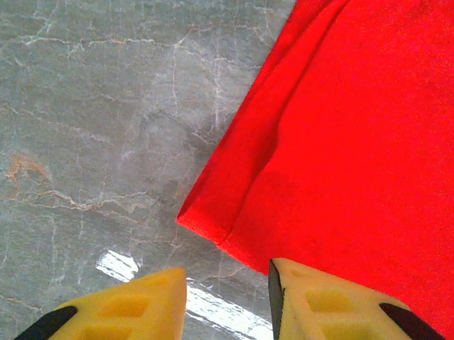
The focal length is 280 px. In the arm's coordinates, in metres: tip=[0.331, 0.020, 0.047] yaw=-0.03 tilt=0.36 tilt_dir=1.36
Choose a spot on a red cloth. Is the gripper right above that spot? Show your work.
Red cloth: at (328, 173)
Spot straight below the gripper: (223, 247)
Gap right in the picture ≈ 0.048 m
Gap up in the picture ≈ 0.029 m
Picture right, in the arm's axes = (cos(yaw), sin(yaw)) = (cos(-0.03), sin(-0.03)) = (1.000, -0.030)
Picture up, in the arm's axes = (-sin(yaw), cos(yaw)) = (0.030, 1.000)
Move = gap right × picture right + gap up × picture up = 0.048 × (1.000, -0.030) + 0.029 × (0.030, 1.000) = (0.049, 0.028) m
Target = tip + move = (0.331, 0.020) + (0.049, 0.028) = (0.380, 0.048) m
Distance to move = √(0.049² + 0.028²) = 0.056 m
Lined up (within 0.02 m)? 0.056 ≥ 0.02, so no
